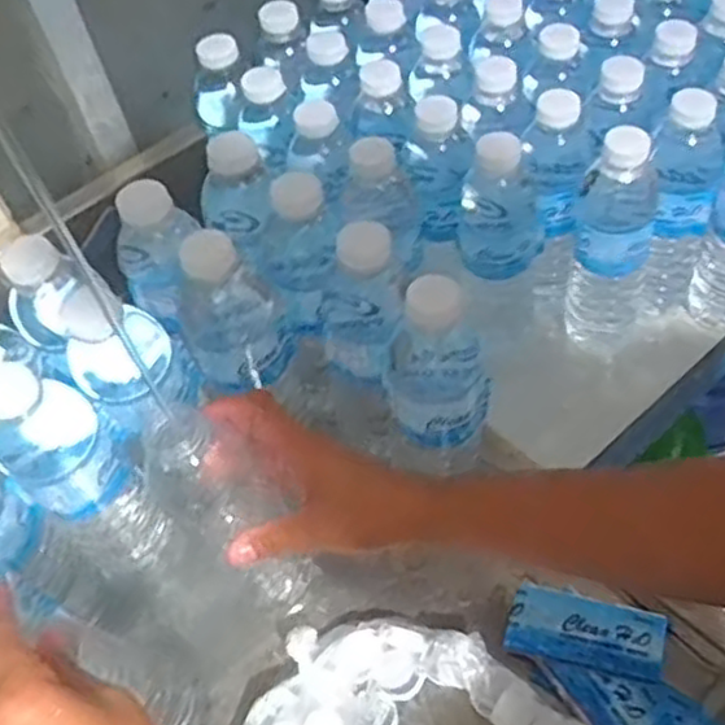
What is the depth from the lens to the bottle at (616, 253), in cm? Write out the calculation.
Opposite edges: (630, 126), (596, 351)
True size across the view ≈ 17.7 cm
Size in pixels = √((630 - 596)² + (351 - 126)²) = 228 px
Focal length ≈ 860 px
Depth = focal length × true size / size in pixels = 860 × 17.7 / 228 = 66.8 cm
